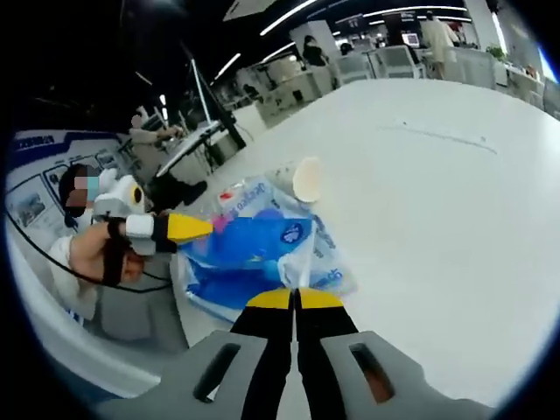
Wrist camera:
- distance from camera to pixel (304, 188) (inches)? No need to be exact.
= 10
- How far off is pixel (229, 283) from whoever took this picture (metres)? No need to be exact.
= 0.15
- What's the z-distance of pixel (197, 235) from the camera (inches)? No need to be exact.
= 7
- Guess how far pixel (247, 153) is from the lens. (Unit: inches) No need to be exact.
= 24
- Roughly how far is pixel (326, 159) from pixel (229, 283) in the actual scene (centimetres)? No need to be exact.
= 30
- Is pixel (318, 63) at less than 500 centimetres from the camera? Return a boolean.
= true
